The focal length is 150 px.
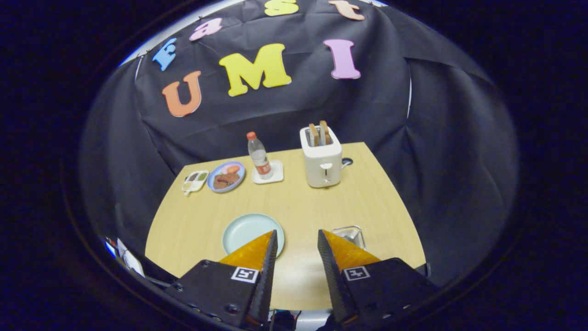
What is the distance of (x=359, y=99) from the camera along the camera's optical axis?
2.284ft

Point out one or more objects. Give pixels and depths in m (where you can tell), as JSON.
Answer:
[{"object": "white toaster", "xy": [321, 158], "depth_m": 0.445}, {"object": "wooden table", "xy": [294, 197], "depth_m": 0.518}, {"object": "wire cutlery holder", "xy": [350, 235]}, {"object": "plastic bottle", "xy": [259, 155], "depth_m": 0.539}, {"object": "pale green plate", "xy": [245, 230], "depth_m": 0.419}, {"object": "small white sauce dish", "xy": [195, 181], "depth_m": 0.626}]

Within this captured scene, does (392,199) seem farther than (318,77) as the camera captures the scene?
No

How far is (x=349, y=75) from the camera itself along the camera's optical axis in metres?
0.596

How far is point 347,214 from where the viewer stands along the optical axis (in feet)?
1.405

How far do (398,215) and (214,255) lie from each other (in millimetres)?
618

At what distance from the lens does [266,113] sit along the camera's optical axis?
74.4 cm

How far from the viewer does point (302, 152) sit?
2.416ft

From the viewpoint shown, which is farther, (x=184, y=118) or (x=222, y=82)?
(x=184, y=118)

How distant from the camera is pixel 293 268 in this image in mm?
307

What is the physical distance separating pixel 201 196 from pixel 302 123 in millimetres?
687

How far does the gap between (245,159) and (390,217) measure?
0.730 meters

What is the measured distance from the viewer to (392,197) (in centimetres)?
44.0

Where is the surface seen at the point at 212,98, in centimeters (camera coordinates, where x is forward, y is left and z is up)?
(64.2, 48.9, 45.9)

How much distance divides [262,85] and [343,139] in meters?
0.595

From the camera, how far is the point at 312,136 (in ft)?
1.629

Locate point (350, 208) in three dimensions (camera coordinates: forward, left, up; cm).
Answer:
(44.5, -17.0, -14.6)

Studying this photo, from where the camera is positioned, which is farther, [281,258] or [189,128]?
[189,128]
